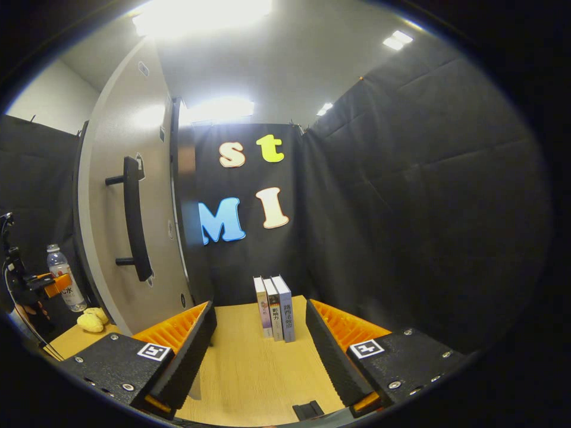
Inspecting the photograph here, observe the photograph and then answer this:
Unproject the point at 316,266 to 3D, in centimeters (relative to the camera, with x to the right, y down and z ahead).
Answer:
(17.4, 32.1, 99.6)

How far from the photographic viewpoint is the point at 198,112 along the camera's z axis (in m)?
1.958

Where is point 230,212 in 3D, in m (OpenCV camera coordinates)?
(-0.313, -0.010, 1.046)

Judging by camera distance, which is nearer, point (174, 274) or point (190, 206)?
point (174, 274)

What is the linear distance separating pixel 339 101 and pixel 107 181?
3.552 ft

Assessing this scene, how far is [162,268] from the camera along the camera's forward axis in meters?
0.280

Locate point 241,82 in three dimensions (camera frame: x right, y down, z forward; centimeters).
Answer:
(-44.8, -182.1, 171.6)

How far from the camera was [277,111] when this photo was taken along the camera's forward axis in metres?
2.454

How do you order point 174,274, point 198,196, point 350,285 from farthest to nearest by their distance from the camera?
1. point 198,196
2. point 350,285
3. point 174,274

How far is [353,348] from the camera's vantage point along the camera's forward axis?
67 mm

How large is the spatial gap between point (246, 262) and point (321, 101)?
2604mm

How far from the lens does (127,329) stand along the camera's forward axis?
10.6cm

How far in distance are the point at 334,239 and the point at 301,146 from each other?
2.466 ft

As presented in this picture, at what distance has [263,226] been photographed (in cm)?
106.9

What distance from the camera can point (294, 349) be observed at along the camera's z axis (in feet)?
1.463

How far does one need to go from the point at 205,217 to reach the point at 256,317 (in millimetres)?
668

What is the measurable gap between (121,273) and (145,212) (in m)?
0.140

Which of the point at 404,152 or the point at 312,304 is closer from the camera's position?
the point at 312,304

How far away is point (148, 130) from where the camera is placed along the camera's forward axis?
250mm

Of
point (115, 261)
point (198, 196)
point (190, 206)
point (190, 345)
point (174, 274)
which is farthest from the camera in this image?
point (198, 196)

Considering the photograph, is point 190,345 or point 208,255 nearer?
point 190,345

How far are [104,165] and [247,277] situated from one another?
38.68 inches

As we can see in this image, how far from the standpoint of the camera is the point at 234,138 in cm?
118.3
